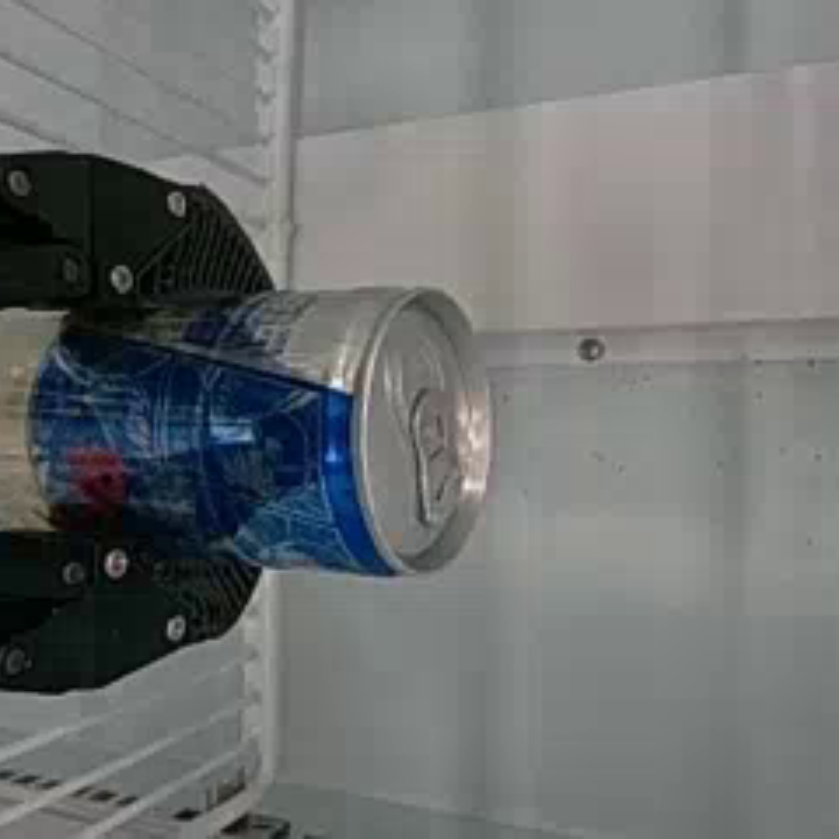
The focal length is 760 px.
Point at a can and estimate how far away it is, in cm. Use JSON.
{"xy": [256, 428], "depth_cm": 12.5}
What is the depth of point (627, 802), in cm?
27.4
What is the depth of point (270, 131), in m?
0.310
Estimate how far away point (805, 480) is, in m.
0.259
